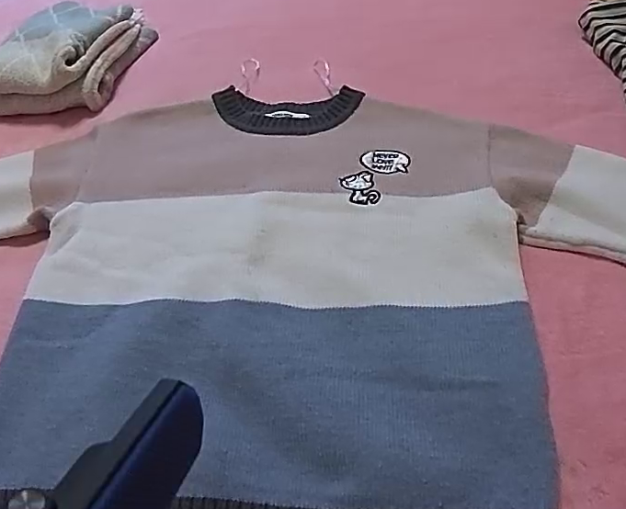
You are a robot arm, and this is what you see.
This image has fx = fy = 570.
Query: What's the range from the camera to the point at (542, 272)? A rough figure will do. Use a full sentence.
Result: By my estimate, the point at (542, 272) is 45 centimetres from the camera.
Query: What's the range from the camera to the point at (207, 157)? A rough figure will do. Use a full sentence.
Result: By my estimate, the point at (207, 157) is 58 centimetres from the camera.
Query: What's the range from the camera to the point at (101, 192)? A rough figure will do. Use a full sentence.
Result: By my estimate, the point at (101, 192) is 56 centimetres from the camera.
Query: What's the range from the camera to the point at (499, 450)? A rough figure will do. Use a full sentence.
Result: By my estimate, the point at (499, 450) is 34 centimetres from the camera.
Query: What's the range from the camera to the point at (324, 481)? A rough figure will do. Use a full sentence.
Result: By my estimate, the point at (324, 481) is 34 centimetres from the camera.
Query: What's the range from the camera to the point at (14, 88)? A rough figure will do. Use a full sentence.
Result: By my estimate, the point at (14, 88) is 66 centimetres from the camera.
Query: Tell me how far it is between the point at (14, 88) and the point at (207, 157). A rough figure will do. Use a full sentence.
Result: The point at (207, 157) lies at a distance from the point at (14, 88) of about 33 centimetres.
